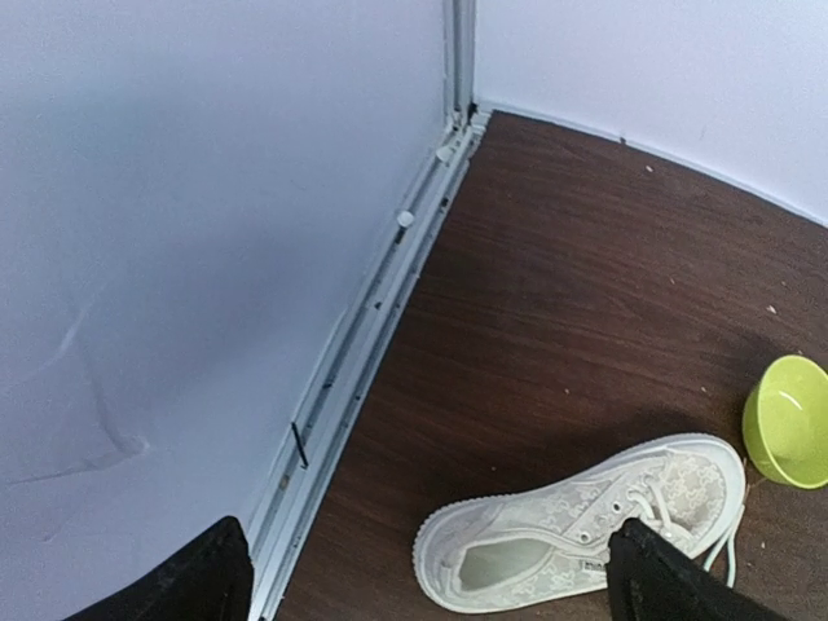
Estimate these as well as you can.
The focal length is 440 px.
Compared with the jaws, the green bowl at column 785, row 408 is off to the right.
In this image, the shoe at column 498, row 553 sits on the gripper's right.
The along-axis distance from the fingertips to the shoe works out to nine centimetres.
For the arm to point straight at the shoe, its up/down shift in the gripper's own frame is thirteen centimetres down.
